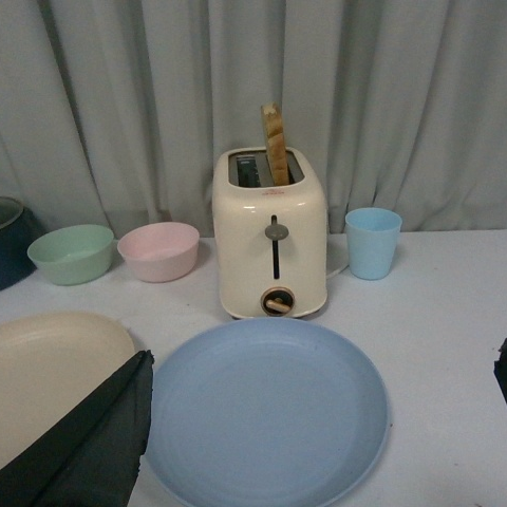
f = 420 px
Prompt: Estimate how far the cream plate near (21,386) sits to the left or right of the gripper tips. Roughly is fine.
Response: left by 27 centimeters

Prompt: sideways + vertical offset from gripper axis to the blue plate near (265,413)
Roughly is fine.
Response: left by 2 centimeters and down by 26 centimeters

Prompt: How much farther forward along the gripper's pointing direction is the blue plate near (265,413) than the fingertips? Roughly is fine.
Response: around 20 centimeters

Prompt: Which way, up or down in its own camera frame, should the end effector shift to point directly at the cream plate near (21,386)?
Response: down

